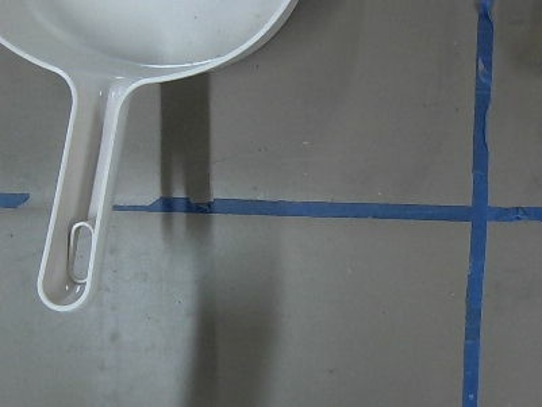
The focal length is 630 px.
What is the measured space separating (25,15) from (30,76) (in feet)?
0.106

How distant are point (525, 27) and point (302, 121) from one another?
0.128m

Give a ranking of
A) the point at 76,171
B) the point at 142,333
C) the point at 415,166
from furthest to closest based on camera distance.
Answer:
the point at 142,333, the point at 415,166, the point at 76,171

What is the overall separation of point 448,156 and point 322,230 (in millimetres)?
79

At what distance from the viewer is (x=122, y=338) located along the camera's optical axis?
365 mm

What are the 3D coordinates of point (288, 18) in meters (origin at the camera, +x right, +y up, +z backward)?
(0.010, 0.100, -0.341)

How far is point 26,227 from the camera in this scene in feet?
1.209

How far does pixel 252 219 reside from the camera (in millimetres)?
350

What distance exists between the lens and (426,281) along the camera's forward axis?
33.7cm

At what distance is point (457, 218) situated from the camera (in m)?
0.334

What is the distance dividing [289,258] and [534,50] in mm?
172

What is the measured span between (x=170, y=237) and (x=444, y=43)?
18.3 centimetres

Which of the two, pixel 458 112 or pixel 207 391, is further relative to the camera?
pixel 207 391

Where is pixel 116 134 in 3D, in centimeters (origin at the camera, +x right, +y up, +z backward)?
(-7.5, 3.4, -31.7)

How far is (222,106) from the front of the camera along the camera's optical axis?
0.349 meters

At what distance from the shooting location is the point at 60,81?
36.2cm

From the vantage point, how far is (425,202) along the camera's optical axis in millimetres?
336

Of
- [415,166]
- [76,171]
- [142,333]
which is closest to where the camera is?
[76,171]

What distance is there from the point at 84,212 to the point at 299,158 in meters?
0.114

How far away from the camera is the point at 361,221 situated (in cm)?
34.0

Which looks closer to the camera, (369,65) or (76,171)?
(76,171)

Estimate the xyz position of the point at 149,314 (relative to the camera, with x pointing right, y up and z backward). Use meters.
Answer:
(-0.068, -0.063, -0.362)

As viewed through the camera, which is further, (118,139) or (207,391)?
(207,391)
